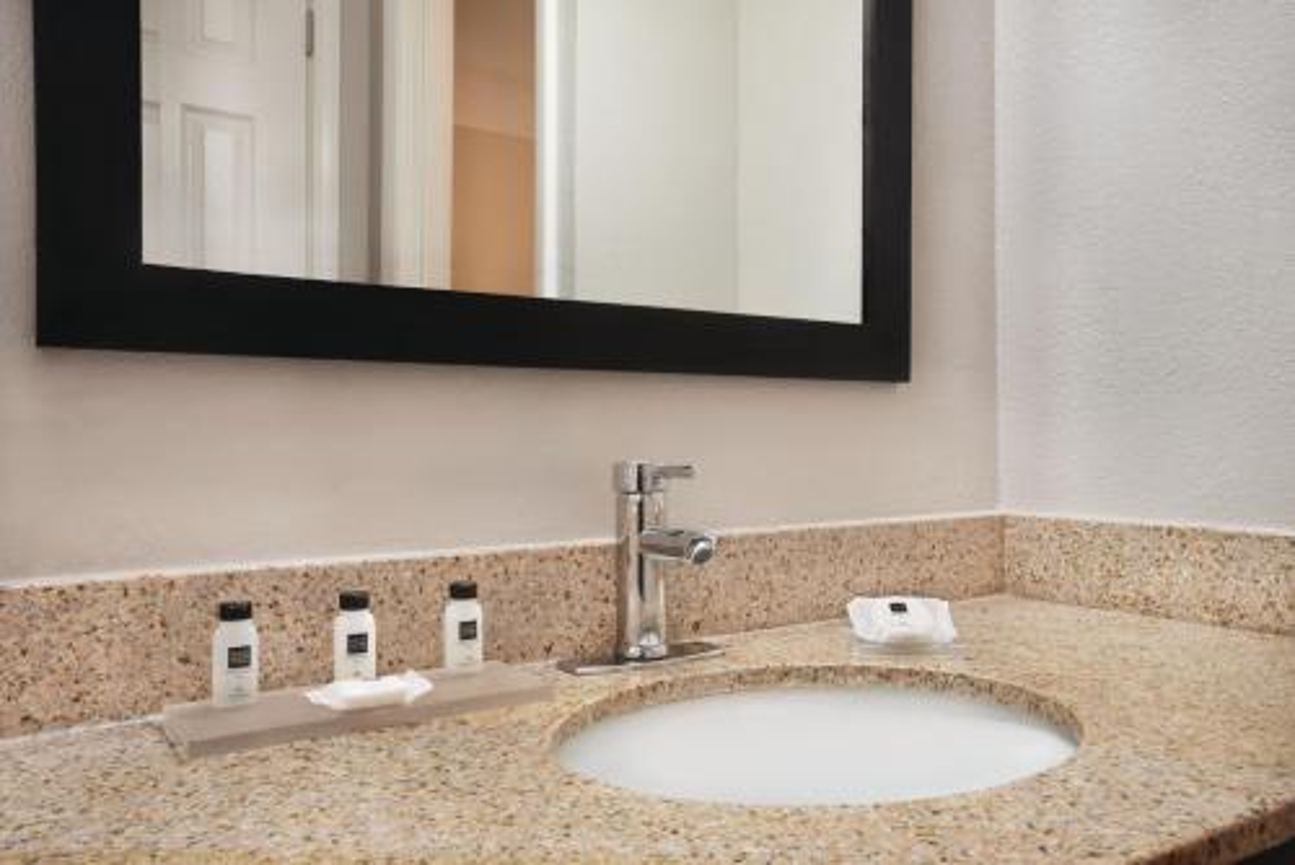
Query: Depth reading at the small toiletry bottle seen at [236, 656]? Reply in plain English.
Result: From where the picture was taken, the small toiletry bottle seen at [236, 656] is about 1.007 m away.
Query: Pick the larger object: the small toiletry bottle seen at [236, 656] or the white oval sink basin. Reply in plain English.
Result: Physically, out of the white oval sink basin and the small toiletry bottle seen at [236, 656], the larger is the white oval sink basin.
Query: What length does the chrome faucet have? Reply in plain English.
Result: In real life, the chrome faucet is about 0.164 m long.
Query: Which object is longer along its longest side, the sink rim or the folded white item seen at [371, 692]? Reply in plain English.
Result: For the sink rim versus the folded white item seen at [371, 692], the larger object is the sink rim.
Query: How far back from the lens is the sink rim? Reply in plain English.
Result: The picture puts the sink rim at a depth of 1.191 m.
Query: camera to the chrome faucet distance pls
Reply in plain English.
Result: The estimated depth of the chrome faucet from the camera is 1.198 m.
